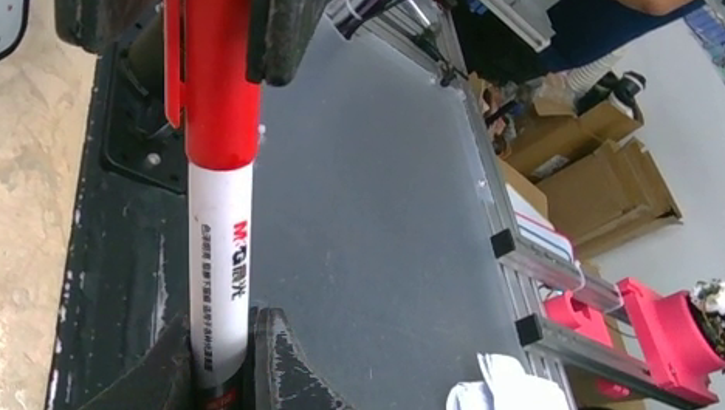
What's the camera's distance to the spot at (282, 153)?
600 millimetres

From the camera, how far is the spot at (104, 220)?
415 millimetres

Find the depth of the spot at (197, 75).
87 millimetres

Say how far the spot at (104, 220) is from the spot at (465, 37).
1226 millimetres

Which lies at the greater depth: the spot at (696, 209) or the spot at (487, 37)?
The spot at (696, 209)

